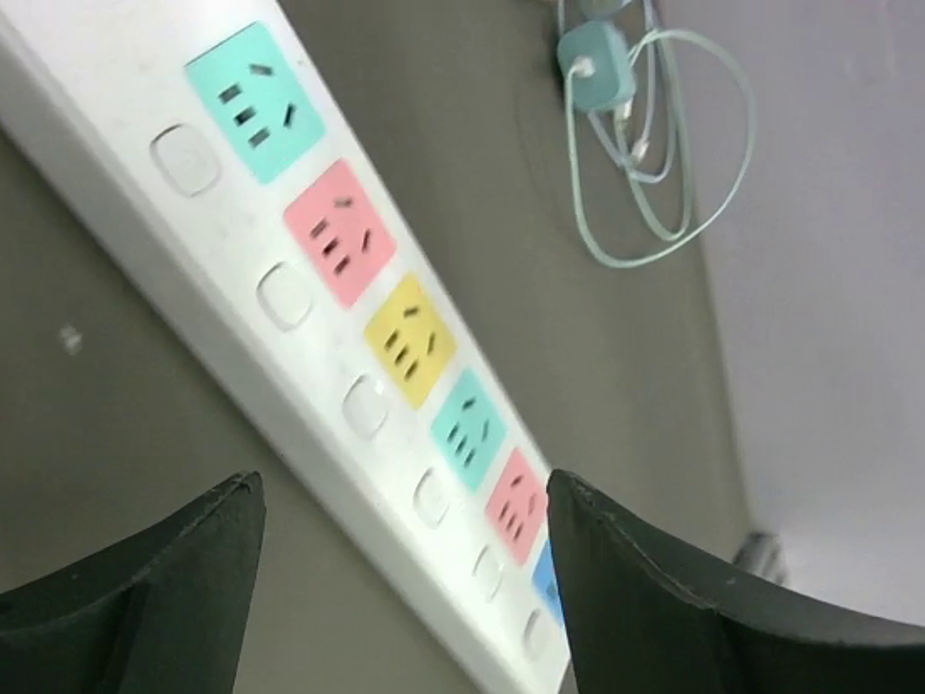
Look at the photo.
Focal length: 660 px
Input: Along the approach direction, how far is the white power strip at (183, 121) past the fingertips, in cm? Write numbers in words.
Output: Seven centimetres
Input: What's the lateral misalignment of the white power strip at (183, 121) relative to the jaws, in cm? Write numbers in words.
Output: Left by five centimetres
